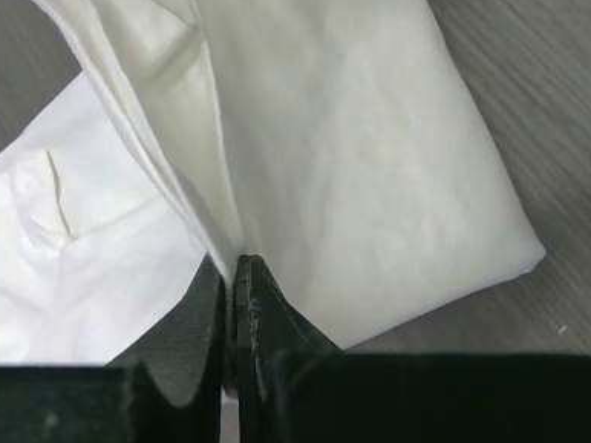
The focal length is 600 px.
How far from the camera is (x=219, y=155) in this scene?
0.490 ft

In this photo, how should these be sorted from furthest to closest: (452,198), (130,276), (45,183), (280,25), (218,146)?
(45,183) → (130,276) → (452,198) → (280,25) → (218,146)

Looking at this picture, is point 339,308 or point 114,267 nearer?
point 339,308

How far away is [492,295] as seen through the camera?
26.0cm

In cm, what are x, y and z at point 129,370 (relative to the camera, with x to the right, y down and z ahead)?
(-1.0, 0.9, 3.5)

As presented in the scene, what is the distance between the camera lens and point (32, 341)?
394mm

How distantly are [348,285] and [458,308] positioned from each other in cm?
7.6

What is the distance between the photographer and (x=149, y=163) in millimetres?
140

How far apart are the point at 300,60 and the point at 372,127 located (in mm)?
36

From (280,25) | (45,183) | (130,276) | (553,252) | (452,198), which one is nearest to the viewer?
(280,25)

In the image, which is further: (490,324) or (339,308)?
(490,324)

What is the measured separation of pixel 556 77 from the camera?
23.8cm

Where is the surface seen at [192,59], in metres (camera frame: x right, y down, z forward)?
(-0.028, -0.043, 0.157)

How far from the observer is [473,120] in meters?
0.234

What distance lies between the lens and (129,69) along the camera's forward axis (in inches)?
5.77

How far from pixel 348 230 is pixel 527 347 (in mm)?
99

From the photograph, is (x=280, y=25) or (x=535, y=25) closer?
(x=280, y=25)

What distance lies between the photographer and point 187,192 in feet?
0.458

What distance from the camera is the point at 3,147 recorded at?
0.413 m

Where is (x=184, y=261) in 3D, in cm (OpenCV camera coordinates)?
(-6.1, 2.2, 32.6)

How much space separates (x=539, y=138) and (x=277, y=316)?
0.179m

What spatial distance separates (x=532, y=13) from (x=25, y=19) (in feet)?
1.045

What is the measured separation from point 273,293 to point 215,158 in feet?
0.155
